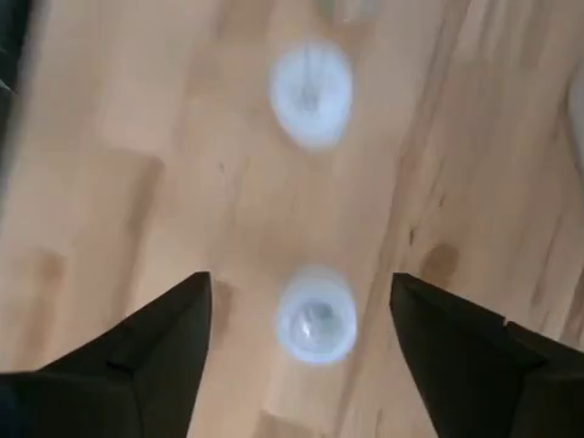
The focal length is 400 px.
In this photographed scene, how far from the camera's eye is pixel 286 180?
211 mm

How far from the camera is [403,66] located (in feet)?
0.677

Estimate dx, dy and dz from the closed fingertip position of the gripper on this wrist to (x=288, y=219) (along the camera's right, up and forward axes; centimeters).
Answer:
(-0.6, 1.9, 10.2)

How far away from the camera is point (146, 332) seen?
2.71 inches

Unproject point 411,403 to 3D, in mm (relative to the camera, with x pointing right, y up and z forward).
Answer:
(62, -96, 208)

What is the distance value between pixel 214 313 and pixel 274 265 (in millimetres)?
43

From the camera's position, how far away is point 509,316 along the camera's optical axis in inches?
8.05

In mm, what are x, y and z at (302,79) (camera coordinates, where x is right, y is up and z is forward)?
(4, 53, 150)

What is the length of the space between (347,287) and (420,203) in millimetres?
57

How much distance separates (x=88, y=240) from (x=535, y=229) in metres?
0.239

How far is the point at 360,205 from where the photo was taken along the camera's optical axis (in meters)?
0.209

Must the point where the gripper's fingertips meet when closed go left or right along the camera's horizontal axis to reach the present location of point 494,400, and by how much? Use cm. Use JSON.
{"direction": "right", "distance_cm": 3.0}

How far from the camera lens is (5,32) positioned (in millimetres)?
207

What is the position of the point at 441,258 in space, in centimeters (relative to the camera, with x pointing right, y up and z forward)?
(7.6, -2.0, 20.6)

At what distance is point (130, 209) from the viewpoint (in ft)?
0.714

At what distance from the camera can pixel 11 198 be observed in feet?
0.733

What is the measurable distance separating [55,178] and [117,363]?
0.664 ft

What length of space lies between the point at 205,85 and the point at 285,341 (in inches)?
5.72

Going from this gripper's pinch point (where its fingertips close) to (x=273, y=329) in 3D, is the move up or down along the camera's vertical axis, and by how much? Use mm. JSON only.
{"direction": "down", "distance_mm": 40}

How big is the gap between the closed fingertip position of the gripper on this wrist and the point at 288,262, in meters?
0.102

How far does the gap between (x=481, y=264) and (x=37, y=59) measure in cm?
27.1

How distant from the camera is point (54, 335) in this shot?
223 millimetres
